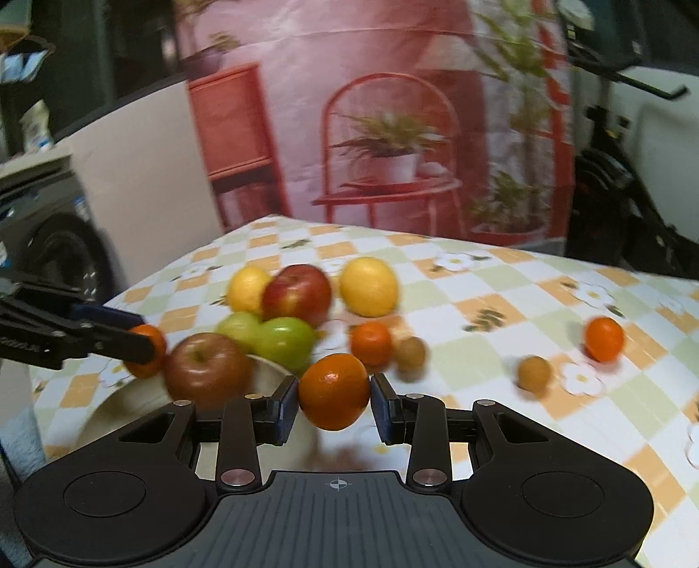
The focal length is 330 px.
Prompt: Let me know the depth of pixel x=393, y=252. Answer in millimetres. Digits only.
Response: 444

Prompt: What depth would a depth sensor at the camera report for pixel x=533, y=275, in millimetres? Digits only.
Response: 333

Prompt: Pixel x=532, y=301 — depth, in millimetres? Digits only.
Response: 292

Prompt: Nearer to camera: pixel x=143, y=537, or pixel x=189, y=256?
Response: pixel x=143, y=537

